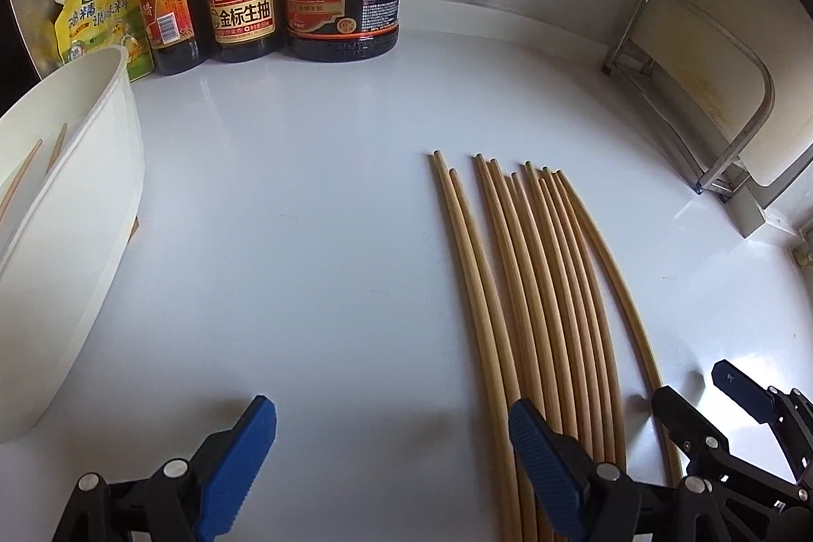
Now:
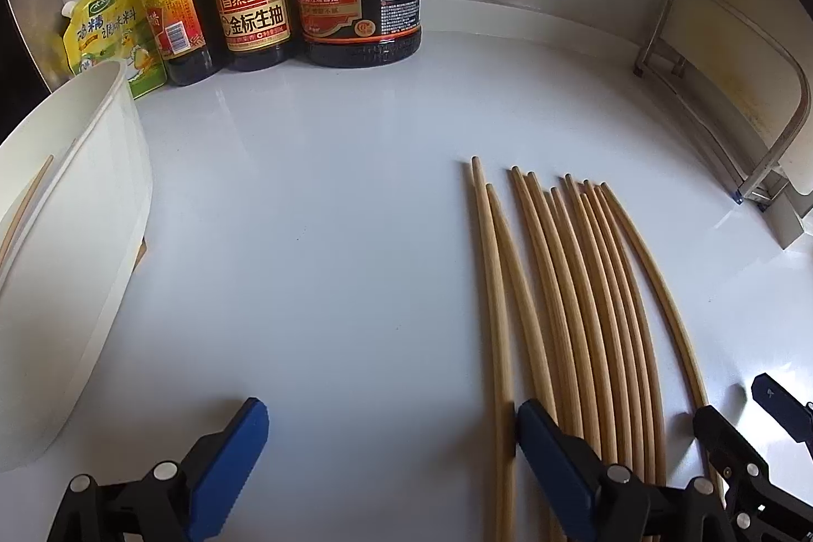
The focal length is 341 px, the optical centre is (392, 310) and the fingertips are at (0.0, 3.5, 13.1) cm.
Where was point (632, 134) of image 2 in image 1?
[596, 130]
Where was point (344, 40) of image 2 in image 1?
[326, 36]
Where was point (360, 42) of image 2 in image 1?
[341, 39]
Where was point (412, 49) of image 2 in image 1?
[389, 46]
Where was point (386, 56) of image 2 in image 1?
[365, 52]
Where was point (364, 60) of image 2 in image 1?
[344, 55]
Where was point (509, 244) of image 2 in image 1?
[473, 226]
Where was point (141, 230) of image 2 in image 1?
[132, 217]
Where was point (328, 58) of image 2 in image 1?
[310, 52]
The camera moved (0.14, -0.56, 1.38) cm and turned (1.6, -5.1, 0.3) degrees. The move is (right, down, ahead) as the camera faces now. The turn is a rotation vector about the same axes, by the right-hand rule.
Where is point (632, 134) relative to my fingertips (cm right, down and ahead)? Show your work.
Match in image 1: (596, 130)
Lens distortion: too large to triangulate
Estimated depth ≈ 19.5 cm
Right of the camera ≈ 19.1 cm
Down from the camera ≈ -14.0 cm
From the fingertips = (right, down, depth) − fingertips = (19.1, -14.0, 19.5) − (0.0, 3.5, 13.1) = (19.1, -17.5, 6.4) cm
Between the fingers? no
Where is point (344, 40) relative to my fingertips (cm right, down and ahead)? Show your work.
Match in image 1: (326, 36)
Lens distortion: too large to triangulate
Estimated depth ≈ 19.1 cm
Right of the camera ≈ -3.6 cm
Down from the camera ≈ -19.9 cm
From the fingertips = (right, down, depth) − fingertips = (-3.6, -19.9, 19.1) − (0.0, 3.5, 13.1) = (-3.6, -23.4, 6.0) cm
Between the fingers? no
